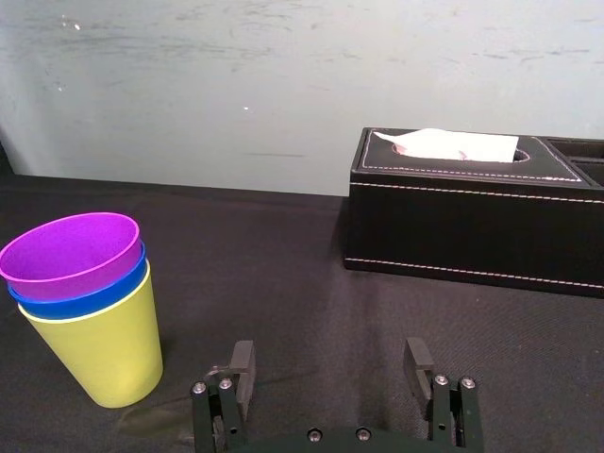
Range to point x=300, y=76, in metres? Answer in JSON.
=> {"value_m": 0.650}
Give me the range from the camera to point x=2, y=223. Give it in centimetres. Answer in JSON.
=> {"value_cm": 41.8}
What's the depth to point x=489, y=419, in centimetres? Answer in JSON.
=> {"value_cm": 21.4}
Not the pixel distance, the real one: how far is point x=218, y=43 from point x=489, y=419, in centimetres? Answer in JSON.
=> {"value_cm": 67.2}
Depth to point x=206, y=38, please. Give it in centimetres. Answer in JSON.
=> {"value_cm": 64.9}
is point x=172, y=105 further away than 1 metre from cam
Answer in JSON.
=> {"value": false}
